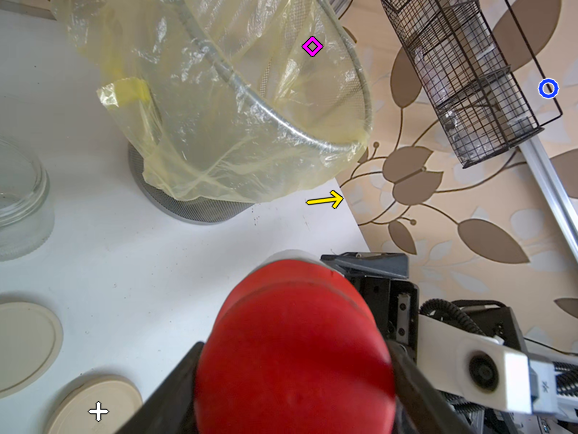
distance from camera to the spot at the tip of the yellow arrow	706 mm
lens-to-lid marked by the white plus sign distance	268 mm
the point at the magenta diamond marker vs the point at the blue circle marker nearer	the point at the magenta diamond marker
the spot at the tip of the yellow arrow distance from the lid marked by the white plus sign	618 mm
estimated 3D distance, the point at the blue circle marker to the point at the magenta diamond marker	456 mm
